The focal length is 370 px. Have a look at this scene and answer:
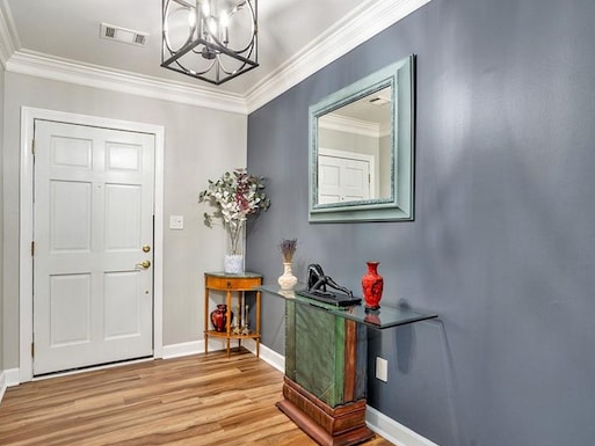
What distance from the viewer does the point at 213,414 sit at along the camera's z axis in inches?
91.5

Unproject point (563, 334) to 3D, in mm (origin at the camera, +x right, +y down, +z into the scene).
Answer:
(990, 416, 1393)

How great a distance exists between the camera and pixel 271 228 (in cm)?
334

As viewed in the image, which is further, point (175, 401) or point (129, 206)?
point (129, 206)

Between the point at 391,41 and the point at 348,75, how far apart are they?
0.38 meters

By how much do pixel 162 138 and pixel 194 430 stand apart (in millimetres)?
2420

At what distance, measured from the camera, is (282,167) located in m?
3.19

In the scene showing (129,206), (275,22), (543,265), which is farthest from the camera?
(129,206)

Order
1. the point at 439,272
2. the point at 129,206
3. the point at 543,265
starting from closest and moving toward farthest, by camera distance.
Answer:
the point at 543,265 < the point at 439,272 < the point at 129,206

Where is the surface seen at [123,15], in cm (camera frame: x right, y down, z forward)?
(-110, -131, 231)

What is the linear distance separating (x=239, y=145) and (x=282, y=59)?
43.4 inches

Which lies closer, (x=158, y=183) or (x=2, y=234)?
(x=2, y=234)

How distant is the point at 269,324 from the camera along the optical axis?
3327mm

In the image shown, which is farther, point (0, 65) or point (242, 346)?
point (242, 346)

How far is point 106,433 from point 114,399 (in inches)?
17.9

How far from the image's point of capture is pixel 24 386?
269 centimetres

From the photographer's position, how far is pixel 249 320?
12.0 feet

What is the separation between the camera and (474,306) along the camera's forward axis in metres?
1.68

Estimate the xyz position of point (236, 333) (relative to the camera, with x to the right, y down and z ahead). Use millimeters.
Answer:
(-575, 1028, 3408)

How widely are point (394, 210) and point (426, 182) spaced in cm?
23

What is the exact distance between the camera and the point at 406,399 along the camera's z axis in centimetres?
199

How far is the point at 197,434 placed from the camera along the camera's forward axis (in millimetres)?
2087

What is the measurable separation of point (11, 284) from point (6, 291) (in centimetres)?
6
